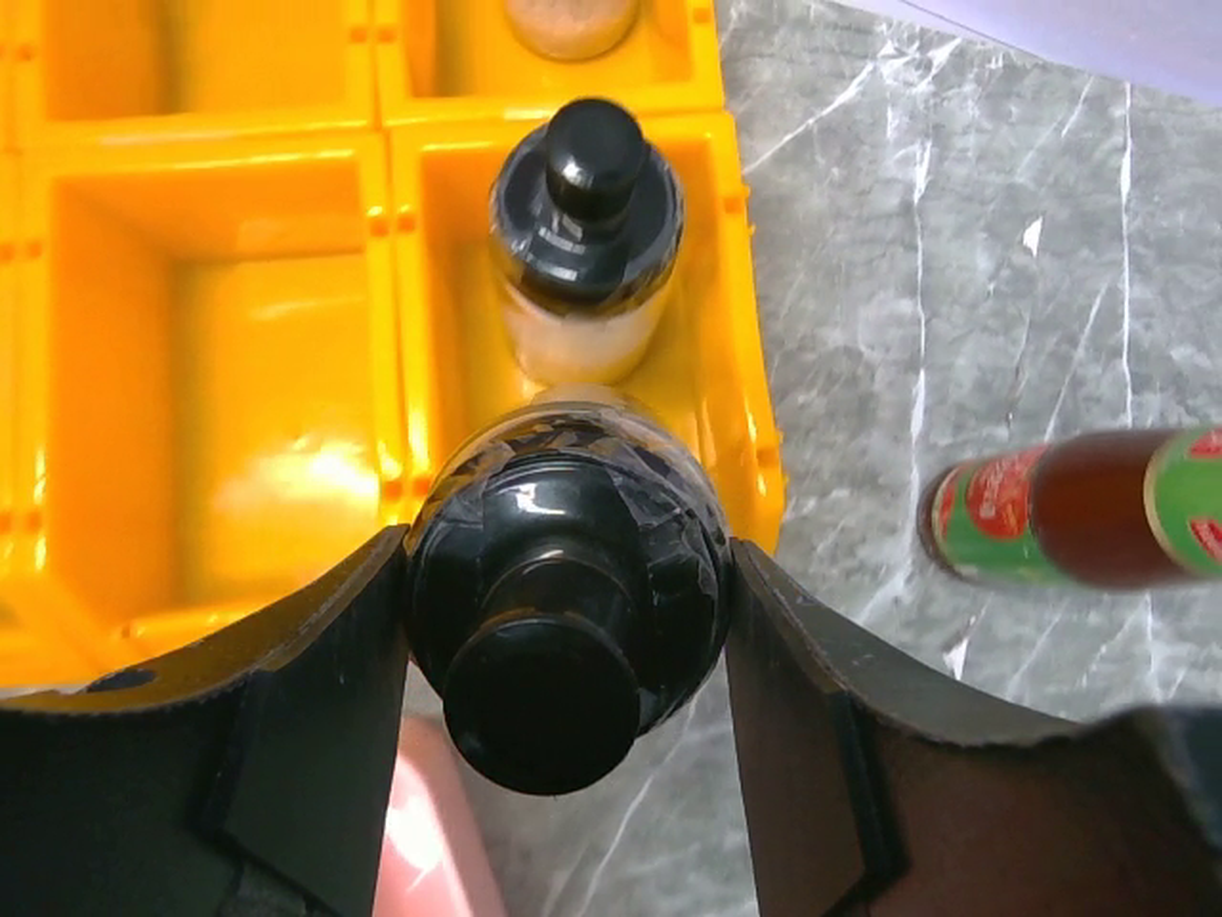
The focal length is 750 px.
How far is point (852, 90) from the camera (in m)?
0.349
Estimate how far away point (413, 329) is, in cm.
24.4
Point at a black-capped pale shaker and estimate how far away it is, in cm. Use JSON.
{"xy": [564, 554], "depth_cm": 11.3}
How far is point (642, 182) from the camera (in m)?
0.213
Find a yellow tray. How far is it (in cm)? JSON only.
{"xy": [212, 383], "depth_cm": 31.5}
